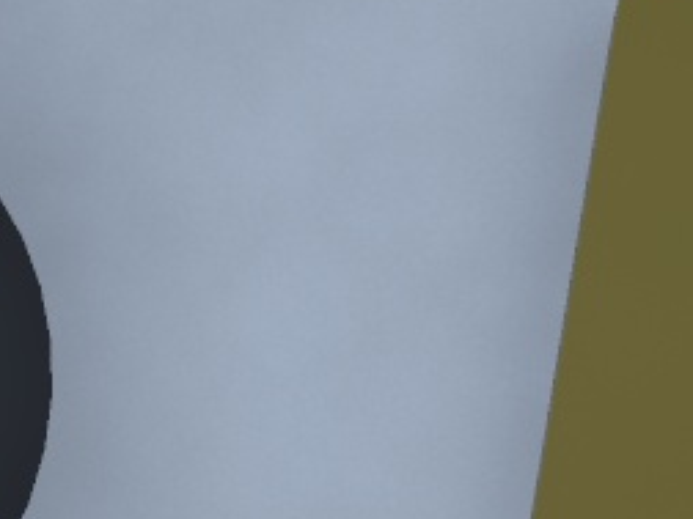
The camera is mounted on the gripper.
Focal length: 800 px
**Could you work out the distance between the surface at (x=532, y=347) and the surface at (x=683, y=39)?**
5.1 cm

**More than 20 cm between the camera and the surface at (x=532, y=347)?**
no

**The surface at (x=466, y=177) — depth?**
13.2 cm

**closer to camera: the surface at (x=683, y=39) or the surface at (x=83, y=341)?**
the surface at (x=683, y=39)

